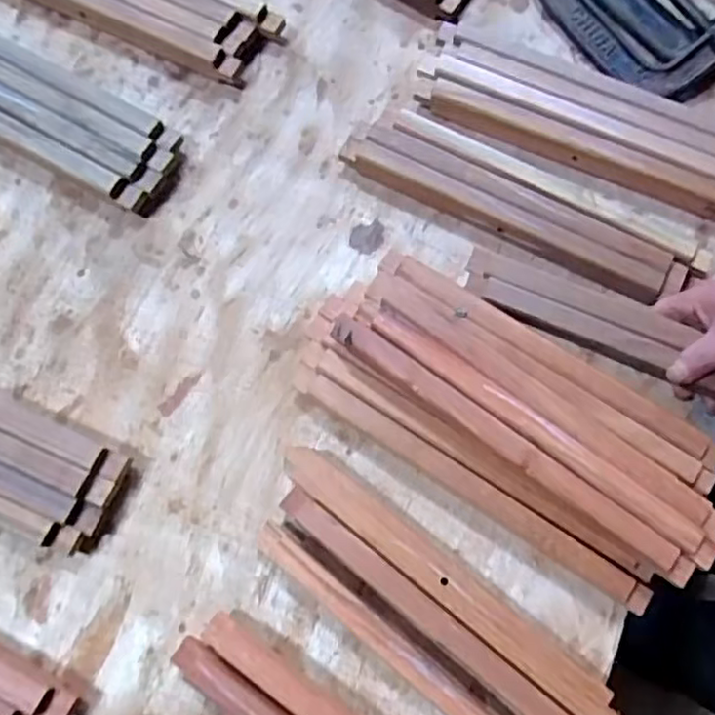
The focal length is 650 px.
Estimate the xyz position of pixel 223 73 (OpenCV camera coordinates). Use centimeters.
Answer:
(-11.7, -25.8, 62.3)

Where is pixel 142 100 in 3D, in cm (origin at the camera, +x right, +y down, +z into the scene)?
(-19.4, -23.7, 64.4)

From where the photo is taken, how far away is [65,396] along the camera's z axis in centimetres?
56.0

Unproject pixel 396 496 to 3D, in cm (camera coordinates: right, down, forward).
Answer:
(3.3, 11.1, 51.1)

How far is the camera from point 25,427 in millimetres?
522

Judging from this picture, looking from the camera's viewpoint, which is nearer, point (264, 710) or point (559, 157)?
point (264, 710)

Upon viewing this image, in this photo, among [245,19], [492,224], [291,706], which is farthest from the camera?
[245,19]

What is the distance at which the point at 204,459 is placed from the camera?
1.742 feet

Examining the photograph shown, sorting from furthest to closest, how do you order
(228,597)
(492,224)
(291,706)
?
1. (492,224)
2. (228,597)
3. (291,706)

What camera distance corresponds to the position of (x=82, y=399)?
557 millimetres

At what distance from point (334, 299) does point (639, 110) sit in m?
0.325

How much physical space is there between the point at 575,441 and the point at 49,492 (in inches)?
15.18

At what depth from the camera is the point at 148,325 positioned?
573mm

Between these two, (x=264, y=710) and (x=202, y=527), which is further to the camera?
(x=202, y=527)

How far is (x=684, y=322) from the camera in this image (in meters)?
0.483

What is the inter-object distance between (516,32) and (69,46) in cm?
42.4

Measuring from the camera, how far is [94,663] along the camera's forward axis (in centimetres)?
49.6

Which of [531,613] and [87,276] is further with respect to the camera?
[87,276]

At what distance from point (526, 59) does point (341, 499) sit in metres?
0.435

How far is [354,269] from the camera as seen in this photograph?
1.874ft

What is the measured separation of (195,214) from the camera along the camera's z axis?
601 mm

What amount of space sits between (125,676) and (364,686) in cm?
17.4

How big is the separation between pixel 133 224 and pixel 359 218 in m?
0.196
